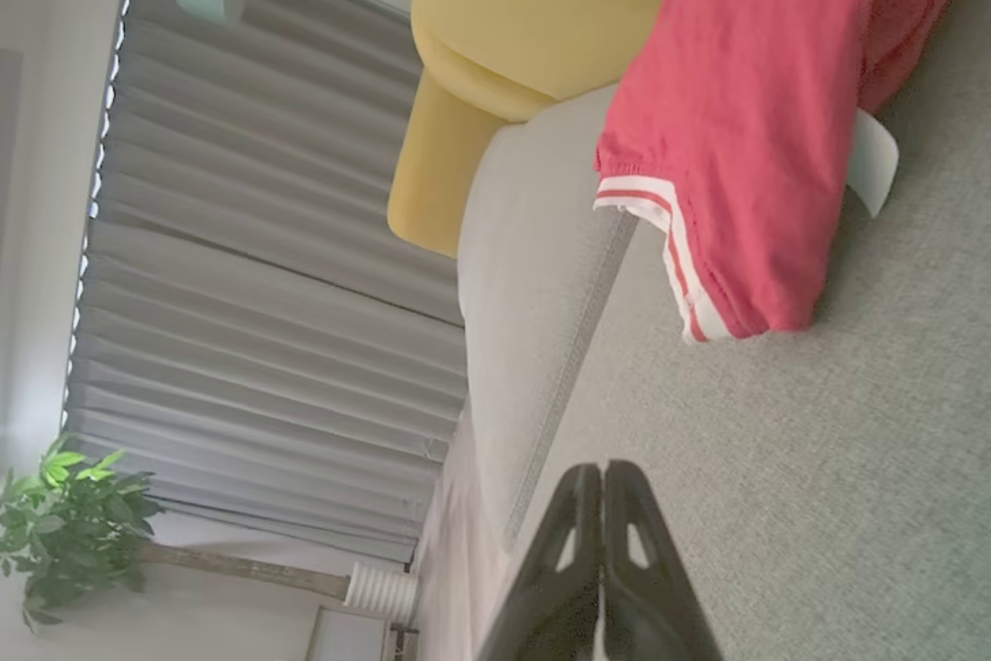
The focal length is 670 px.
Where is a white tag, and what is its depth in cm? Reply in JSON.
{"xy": [876, 147], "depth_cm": 18.5}
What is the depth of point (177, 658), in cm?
300.6
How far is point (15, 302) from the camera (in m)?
3.416
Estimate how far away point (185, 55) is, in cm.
317.8
